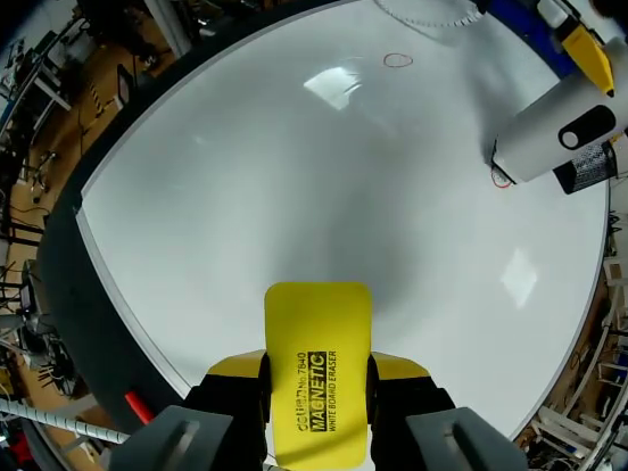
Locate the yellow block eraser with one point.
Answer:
(315, 315)

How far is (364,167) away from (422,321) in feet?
0.418

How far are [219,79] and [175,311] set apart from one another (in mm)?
229

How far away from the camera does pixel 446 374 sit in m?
0.153

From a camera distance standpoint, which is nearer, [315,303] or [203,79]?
[315,303]

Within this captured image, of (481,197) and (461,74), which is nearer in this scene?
(481,197)

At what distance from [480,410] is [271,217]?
267 millimetres

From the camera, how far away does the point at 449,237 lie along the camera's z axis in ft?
0.565

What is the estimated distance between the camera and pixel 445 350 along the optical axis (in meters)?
0.156

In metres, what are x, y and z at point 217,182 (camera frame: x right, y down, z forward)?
(-0.077, -0.043, 0.179)

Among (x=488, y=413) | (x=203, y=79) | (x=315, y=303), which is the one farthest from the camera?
(x=203, y=79)

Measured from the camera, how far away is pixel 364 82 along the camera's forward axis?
19.8 cm

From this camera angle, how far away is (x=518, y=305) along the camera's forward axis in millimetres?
161

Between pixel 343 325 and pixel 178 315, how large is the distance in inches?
5.53

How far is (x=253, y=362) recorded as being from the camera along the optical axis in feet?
0.270

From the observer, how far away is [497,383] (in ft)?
0.484

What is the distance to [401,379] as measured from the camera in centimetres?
7.1

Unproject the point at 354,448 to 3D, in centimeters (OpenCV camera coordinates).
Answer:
(1.8, 9.7, 7.6)
